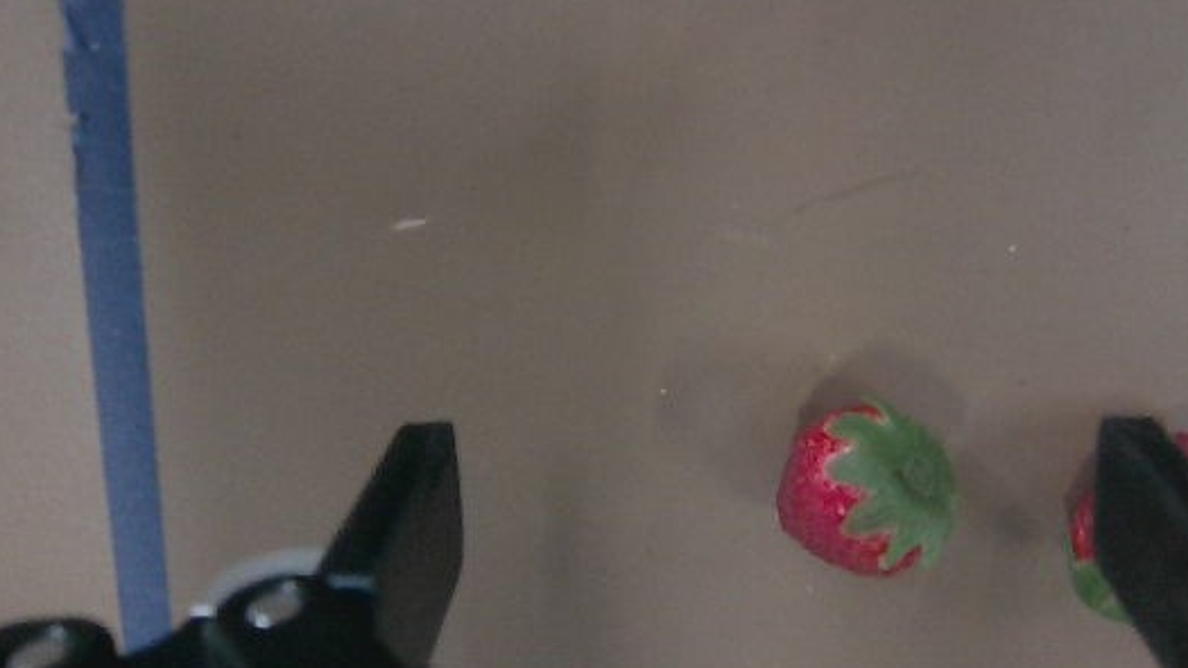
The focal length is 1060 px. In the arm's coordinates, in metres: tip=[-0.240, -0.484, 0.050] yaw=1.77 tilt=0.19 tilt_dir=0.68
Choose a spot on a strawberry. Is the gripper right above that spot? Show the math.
Strawberry: pixel (867, 485)
Where the gripper would land: (742, 311)
Error right in the picture: about 0.018 m
Error up in the picture: about -0.022 m
Picture right, in the arm's axes = (cos(yaw), sin(yaw)) = (cos(1.77), sin(1.77)) = (-0.198, 0.980)
Picture up, in the arm's axes = (-sin(yaw), cos(yaw)) = (-0.980, -0.198)
Move = error right * picture right + error up * picture up = 0.018 * (-0.198, 0.980) + (-0.022) * (-0.980, -0.198) = (0.018, 0.022) m
Target = tip + move = (-0.240, -0.484) + (0.018, 0.022) = (-0.222, -0.462) m
Length of the move = sqrt(0.018^2 + 0.022^2) = 0.028 m
Lined up (within 0.02 m)? 0.028 >= 0.02, so no
